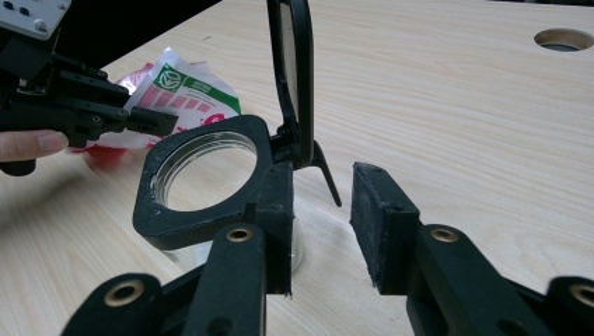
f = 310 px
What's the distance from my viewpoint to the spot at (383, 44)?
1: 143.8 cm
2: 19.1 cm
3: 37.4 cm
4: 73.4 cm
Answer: 3
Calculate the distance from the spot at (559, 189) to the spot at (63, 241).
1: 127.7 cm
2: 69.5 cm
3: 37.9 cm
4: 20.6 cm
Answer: 3
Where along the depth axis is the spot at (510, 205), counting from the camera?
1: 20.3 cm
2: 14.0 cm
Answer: 1
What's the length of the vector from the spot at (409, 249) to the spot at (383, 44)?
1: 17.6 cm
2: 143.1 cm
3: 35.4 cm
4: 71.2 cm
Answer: 3
